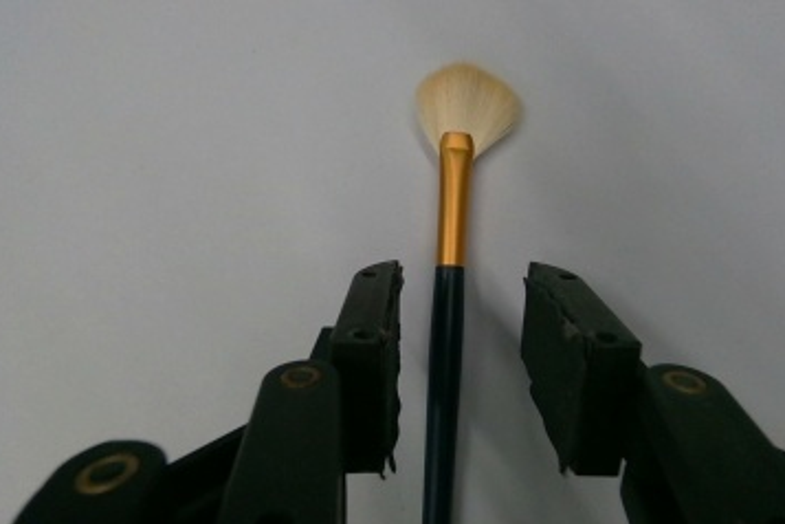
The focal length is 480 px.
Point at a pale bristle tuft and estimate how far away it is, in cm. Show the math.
Pixel: (469, 104)
Opposite edges: (427, 135), (499, 81)
Apparent size = √((499 − 427)² + (135 − 81)²) = 90 px
Real size ≈ 2.4 cm
Depth = focal length × real size ÷ apparent size = 480 × 2.4 ÷ 90 = 12.8 cm
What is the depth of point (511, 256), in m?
0.124
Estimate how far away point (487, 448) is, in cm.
11.6
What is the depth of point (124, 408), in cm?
12.8
